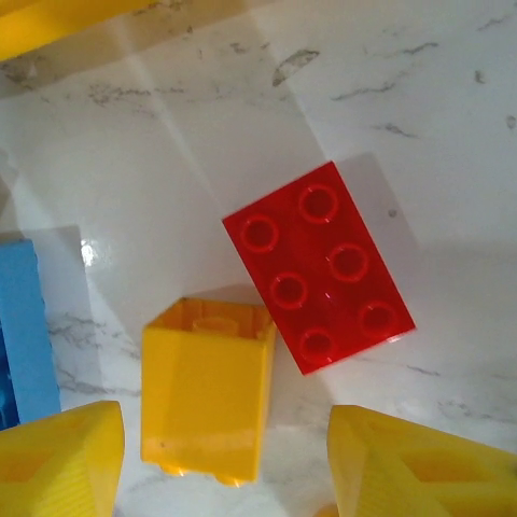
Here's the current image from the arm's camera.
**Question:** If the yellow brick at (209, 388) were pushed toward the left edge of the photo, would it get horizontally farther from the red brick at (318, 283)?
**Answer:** yes

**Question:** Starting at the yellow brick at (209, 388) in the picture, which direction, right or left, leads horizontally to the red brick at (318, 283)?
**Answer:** right

